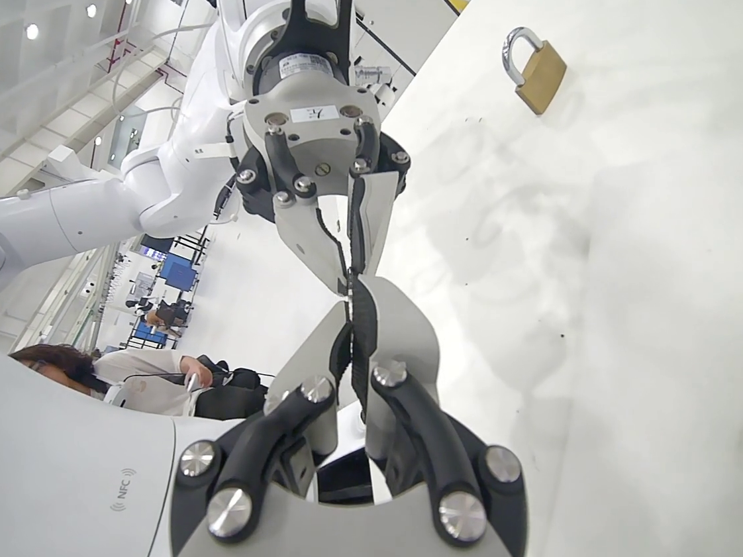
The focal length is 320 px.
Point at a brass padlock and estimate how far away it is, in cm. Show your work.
Pixel: (536, 67)
Edge pixels: (514, 83), (554, 48)
Size in pixels = √((554 - 514)² + (83 - 48)²) = 53 px
Actual size ≈ 4.3 cm
Depth = focal length · actual size / size in pixels = 320 · 4.3 / 53 = 26.0 cm
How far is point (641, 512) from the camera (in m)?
0.129
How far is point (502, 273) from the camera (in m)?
0.241
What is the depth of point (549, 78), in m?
0.249
